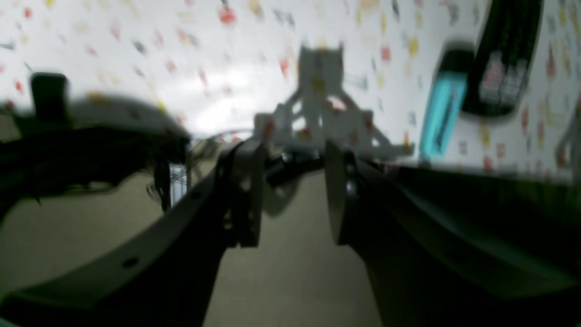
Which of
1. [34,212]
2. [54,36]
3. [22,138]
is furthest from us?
[34,212]

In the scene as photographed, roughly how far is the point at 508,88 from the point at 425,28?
10.1 cm

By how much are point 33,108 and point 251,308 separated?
1316 millimetres

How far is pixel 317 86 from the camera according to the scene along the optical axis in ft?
0.76

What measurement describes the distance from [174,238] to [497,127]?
31.1 cm

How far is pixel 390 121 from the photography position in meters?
0.24

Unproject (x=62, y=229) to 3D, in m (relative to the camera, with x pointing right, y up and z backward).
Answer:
(-1.018, -0.291, -1.098)

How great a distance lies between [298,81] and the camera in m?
0.23

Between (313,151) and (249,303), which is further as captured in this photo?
(249,303)

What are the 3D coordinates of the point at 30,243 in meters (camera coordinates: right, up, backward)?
(-1.162, -0.356, -1.092)

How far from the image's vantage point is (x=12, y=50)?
208 millimetres

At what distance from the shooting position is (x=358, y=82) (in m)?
0.23

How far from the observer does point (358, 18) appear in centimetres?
22.0

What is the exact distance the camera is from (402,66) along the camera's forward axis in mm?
232

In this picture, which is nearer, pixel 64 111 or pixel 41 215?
pixel 64 111

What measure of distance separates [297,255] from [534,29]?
3.837 feet

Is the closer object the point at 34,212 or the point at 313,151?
the point at 313,151

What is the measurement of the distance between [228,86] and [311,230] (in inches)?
41.73

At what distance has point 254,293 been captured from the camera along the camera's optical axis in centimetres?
125.7

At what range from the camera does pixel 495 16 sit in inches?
8.82

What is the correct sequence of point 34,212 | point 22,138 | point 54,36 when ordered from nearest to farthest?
point 54,36
point 22,138
point 34,212

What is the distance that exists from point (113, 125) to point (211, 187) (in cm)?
20.2

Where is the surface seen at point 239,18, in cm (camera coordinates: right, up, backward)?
(-4.4, 12.7, -21.6)
